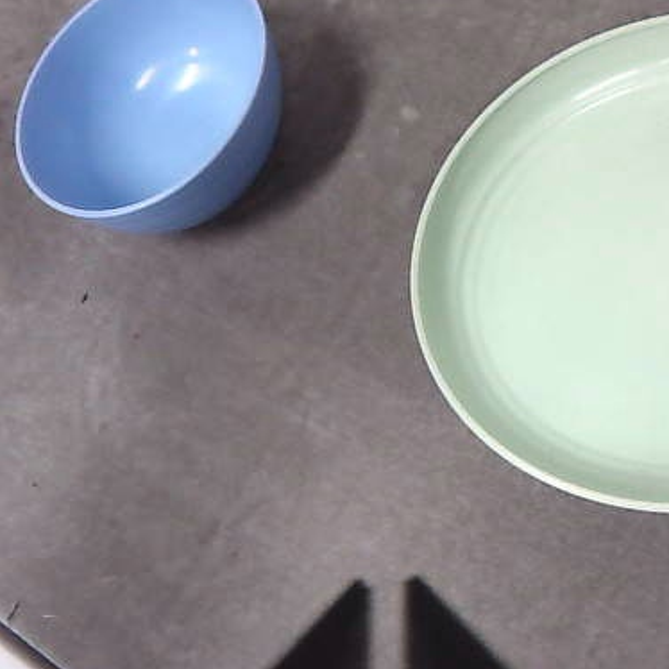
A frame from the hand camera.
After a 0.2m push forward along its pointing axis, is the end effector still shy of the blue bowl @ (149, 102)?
yep
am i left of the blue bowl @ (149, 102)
nope
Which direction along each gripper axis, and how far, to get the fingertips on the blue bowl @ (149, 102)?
left by 0.124m, then up by 0.070m, then forward by 0.355m
